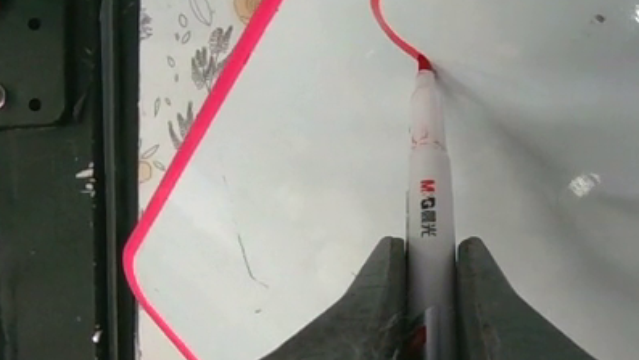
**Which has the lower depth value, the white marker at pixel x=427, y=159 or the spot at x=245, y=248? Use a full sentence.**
Between the white marker at pixel x=427, y=159 and the spot at x=245, y=248, the lens is nearest to the white marker at pixel x=427, y=159.

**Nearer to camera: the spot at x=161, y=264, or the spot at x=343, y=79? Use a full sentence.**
Of the two, the spot at x=161, y=264 and the spot at x=343, y=79, the one nearest the camera is the spot at x=343, y=79.

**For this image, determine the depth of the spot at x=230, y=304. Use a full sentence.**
The spot at x=230, y=304 appears at a camera distance of 11.2 in.

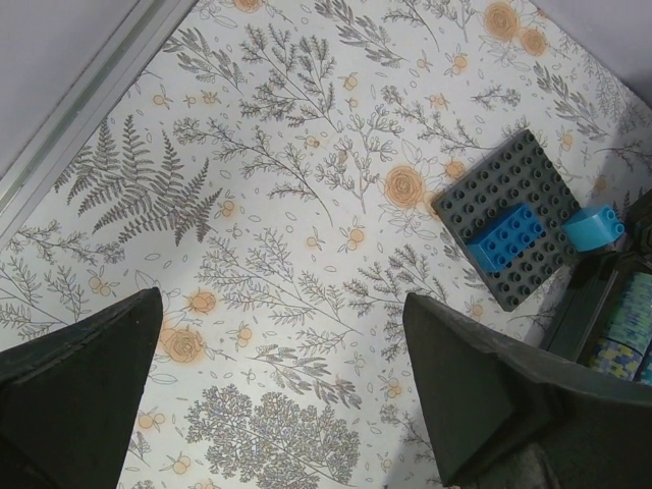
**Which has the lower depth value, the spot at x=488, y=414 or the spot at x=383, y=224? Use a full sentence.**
Between the spot at x=488, y=414 and the spot at x=383, y=224, the lens is nearest to the spot at x=488, y=414.

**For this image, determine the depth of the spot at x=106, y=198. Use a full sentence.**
The spot at x=106, y=198 appears at a camera distance of 13.4 in.

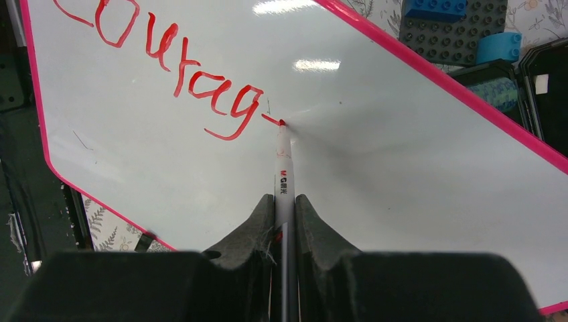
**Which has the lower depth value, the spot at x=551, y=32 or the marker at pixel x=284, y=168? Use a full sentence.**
Between the spot at x=551, y=32 and the marker at pixel x=284, y=168, the lens is nearest to the marker at pixel x=284, y=168.

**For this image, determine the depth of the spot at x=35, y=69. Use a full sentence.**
The spot at x=35, y=69 appears at a camera distance of 9.1 in.

